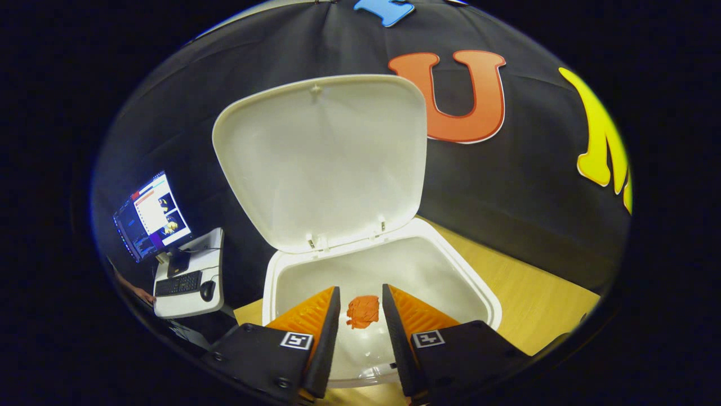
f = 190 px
In this photo, of the point at column 252, row 264 and the point at column 348, row 118, the more distant one is the point at column 252, row 264.
How much farther the point at column 391, row 206 is than the point at column 472, row 285 from the camera: 6.3 centimeters.
The camera depth at the point at column 297, row 220 is 18.3 centimeters.
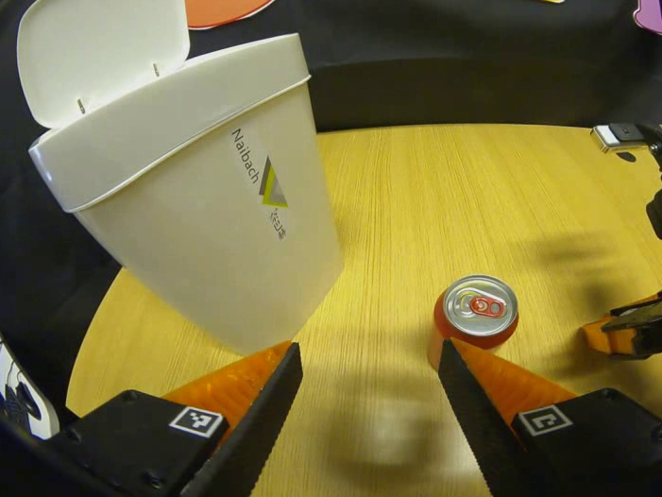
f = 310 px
In this photo, of the red pop can @ column 475, row 315 and the wooden table @ column 435, row 190, the more distant one is the wooden table.
How much farther the point at column 496, row 222 is than the point at column 610, row 363 from the camera: 16.5 centimeters.
The camera depth at the white bin @ column 199, row 209 is 16.4 centimeters.
